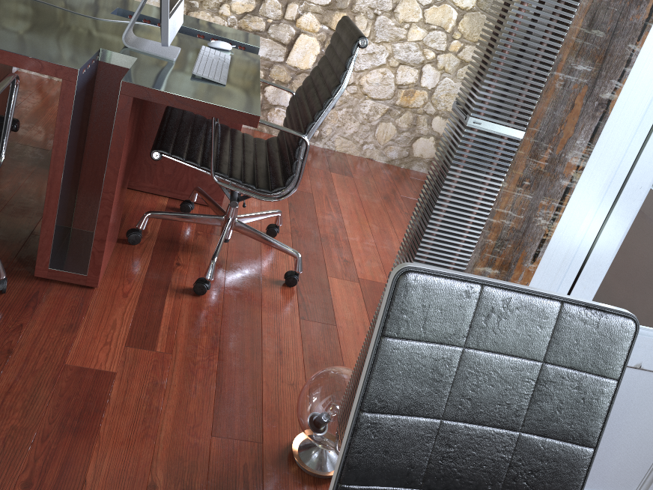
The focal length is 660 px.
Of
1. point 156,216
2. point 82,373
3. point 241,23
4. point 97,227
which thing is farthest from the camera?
point 241,23

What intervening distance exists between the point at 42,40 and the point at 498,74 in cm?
155

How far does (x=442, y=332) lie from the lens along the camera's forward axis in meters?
1.02

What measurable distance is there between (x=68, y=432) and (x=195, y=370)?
17.0 inches

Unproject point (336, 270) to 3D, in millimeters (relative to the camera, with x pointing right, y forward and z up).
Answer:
(45, 2898, -108)

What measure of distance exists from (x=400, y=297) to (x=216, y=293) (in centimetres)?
158

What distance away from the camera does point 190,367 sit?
6.80 feet

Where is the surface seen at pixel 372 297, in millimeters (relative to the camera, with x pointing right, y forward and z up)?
(193, 2782, -216)

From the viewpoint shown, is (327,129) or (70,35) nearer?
(70,35)

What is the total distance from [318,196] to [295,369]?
1.52 meters

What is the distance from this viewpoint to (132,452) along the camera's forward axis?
5.68 ft

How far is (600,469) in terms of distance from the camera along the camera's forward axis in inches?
67.1

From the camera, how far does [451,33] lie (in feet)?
13.3

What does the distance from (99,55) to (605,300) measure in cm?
173

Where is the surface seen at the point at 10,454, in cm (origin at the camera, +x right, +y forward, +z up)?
(-74, 162, -49)

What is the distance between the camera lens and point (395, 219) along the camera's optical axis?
3.60 m

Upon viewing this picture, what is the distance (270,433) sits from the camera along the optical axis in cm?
193

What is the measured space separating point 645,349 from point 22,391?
156cm

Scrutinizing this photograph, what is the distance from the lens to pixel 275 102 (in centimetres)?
416

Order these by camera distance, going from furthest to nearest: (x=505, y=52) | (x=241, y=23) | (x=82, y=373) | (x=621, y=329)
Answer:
(x=241, y=23), (x=82, y=373), (x=505, y=52), (x=621, y=329)

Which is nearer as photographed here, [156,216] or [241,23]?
[156,216]

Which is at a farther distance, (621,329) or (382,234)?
(382,234)

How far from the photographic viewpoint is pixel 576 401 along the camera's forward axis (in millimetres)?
1084
